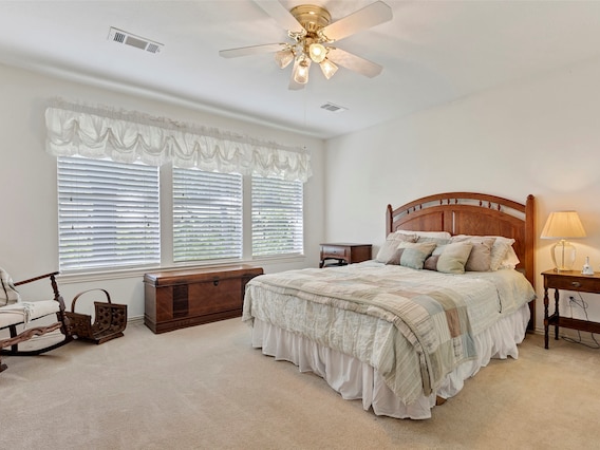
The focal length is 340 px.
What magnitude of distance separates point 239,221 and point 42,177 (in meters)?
2.34

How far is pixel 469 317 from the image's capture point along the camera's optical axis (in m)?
2.41

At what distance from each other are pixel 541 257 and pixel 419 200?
1.55 m

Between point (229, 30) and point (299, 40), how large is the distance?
0.62 m

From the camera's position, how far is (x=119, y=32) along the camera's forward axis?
278 centimetres

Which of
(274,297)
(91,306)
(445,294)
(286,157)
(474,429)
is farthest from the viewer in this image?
(286,157)

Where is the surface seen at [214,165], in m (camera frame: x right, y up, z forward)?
(-1.16, 0.82, 4.69)

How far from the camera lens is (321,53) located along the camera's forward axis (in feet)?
7.97

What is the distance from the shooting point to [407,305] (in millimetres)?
2122

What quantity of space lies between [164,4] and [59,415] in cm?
282

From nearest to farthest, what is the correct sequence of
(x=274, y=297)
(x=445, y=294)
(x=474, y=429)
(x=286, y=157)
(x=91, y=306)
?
(x=474, y=429)
(x=445, y=294)
(x=274, y=297)
(x=91, y=306)
(x=286, y=157)

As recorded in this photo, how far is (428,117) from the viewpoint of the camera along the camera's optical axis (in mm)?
4490

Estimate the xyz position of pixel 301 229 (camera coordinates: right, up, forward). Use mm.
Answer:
(33, -83, 5838)

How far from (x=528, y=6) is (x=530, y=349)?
285 centimetres

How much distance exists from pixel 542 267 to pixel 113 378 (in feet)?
13.6

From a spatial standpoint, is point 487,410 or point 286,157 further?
point 286,157

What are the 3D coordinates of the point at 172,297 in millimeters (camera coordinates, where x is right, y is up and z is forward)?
(-1443, -823, 3913)

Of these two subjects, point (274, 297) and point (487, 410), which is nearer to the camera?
point (487, 410)

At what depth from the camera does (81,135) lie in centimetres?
373

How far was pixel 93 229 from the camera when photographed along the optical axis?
391 centimetres

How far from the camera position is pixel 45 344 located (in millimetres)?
3425

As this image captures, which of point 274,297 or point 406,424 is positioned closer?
point 406,424

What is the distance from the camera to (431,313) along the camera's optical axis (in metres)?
2.14
